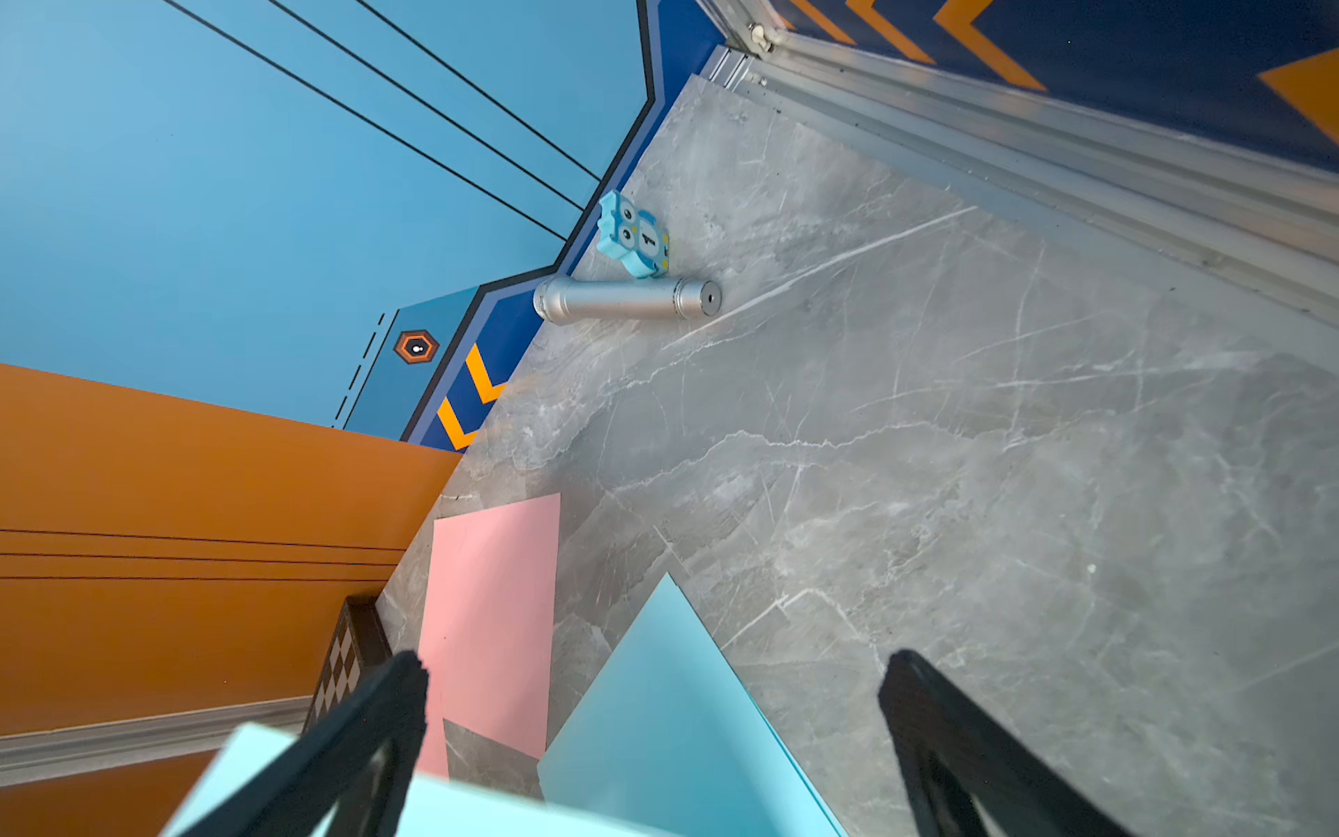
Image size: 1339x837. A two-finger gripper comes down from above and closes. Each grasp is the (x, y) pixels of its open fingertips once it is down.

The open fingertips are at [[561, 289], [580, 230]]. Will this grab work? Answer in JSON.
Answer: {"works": false, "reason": "finger_hits_object"}

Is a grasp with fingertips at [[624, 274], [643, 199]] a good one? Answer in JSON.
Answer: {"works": true}

